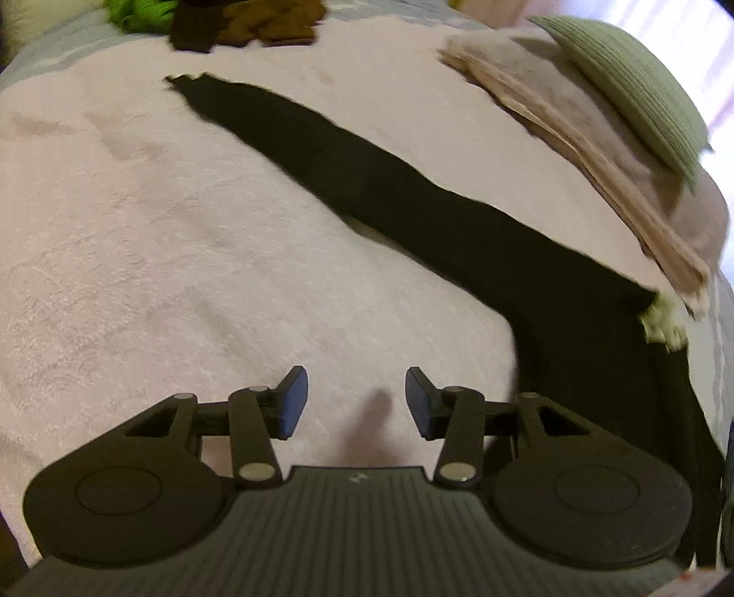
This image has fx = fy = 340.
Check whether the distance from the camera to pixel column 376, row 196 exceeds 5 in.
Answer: Yes
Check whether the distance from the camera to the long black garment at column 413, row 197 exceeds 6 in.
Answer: Yes
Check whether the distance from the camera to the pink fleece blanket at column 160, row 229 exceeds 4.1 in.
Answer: Yes
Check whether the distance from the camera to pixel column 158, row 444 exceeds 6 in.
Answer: No
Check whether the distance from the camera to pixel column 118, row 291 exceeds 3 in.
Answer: Yes
